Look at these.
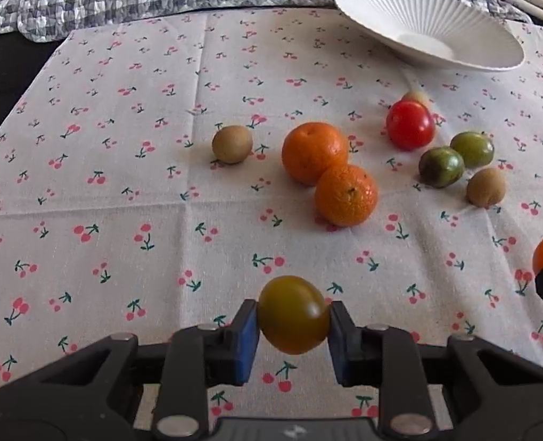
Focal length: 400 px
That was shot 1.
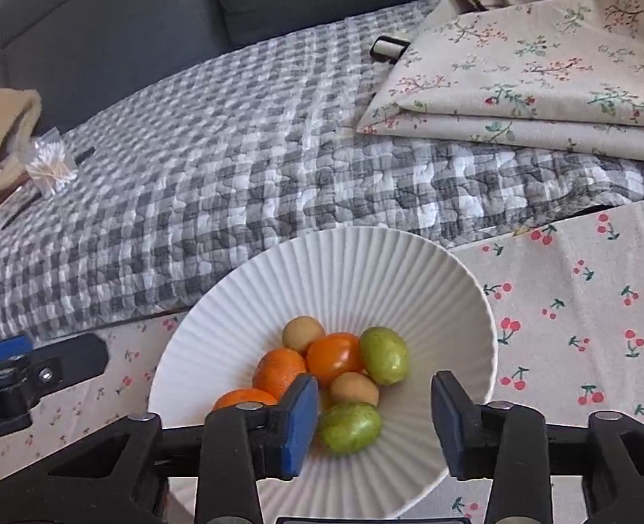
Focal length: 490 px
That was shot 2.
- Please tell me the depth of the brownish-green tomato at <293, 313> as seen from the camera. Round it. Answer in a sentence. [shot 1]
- The photo places the brownish-green tomato at <293, 313> at a depth of 0.14 m.
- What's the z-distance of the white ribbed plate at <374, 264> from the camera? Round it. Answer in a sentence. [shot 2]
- The distance from the camera to the white ribbed plate at <374, 264> is 0.33 m.
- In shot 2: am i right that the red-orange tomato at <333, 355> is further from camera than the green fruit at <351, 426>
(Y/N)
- Y
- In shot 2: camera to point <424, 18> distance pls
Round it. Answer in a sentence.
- The depth at point <424, 18> is 0.61 m.
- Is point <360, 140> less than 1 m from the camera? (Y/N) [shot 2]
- Y
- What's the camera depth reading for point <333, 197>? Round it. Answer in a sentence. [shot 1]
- The camera sees point <333, 197> at a depth of 0.22 m.
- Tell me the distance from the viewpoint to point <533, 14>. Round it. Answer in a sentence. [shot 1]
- From the look of it, point <533, 14> is 0.45 m from the camera.
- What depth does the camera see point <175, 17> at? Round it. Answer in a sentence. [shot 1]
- Measured from the camera, point <175, 17> is 0.43 m away.
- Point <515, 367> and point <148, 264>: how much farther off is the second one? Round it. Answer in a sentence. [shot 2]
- Depth-wise, point <148, 264> exceeds point <515, 367> by 0.16 m.
